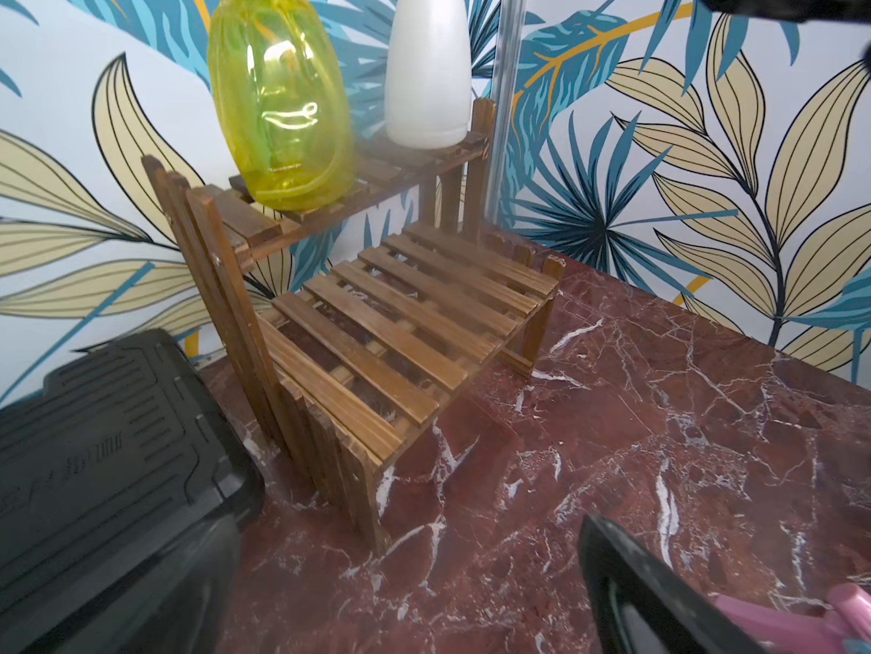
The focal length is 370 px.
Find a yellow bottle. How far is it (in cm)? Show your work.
Location: (278, 94)
Edges: (218, 117), (343, 85)
Span in the image = √((343 − 218)² + (117 − 85)²) = 129 px
Physical span ≈ 7.9 cm
Depth = focal length × physical span / span in the image = 370 × 7.9 / 129 = 22.7 cm
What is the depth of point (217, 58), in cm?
20.8
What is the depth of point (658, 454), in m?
0.428
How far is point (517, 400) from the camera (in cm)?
48.4
